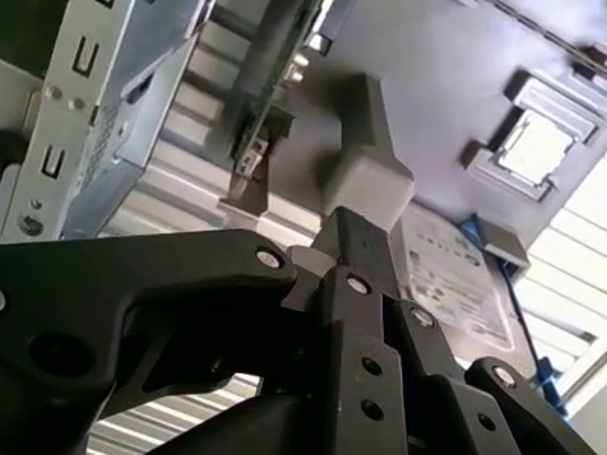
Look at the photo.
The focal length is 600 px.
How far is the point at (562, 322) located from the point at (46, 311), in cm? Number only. 41.6
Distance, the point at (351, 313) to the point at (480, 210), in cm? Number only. 28.9
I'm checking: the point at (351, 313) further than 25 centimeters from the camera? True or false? false
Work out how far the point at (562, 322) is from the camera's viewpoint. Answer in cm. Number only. 42.3
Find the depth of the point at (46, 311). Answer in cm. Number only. 7.5
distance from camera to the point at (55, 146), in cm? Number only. 19.4
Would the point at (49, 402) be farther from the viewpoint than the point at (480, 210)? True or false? false
